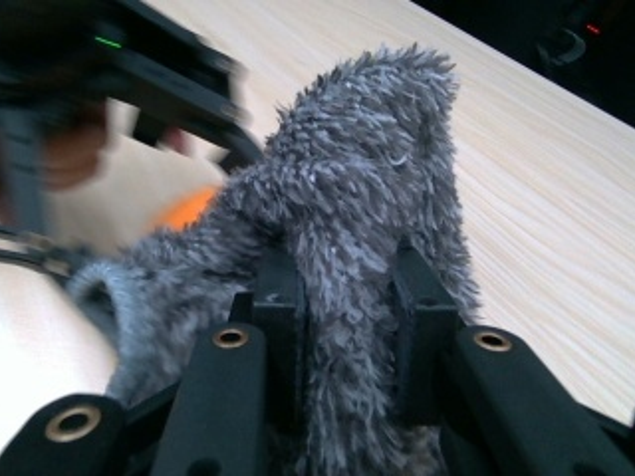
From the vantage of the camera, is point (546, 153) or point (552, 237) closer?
point (552, 237)

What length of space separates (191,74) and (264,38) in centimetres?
32.6

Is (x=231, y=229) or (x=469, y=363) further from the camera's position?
(x=231, y=229)

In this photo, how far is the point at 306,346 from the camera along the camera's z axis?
0.081 meters

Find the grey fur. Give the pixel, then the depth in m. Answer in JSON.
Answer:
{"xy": [360, 149], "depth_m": 0.090}

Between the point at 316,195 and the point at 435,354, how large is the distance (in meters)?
0.036

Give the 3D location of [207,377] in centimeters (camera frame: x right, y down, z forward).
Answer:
(-1.5, 1.9, 5.9)

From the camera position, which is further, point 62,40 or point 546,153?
point 546,153

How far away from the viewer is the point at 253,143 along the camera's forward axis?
0.174 meters

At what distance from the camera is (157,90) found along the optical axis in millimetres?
156

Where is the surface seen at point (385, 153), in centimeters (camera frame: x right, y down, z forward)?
(1.4, -1.7, 9.0)

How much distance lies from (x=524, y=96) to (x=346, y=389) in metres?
0.487

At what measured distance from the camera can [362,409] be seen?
0.256ft

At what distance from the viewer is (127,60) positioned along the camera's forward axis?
15.1 cm

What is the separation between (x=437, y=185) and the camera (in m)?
0.099

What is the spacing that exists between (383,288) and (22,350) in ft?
0.655

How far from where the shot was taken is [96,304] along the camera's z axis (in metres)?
0.117

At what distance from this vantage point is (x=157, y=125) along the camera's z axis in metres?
0.177
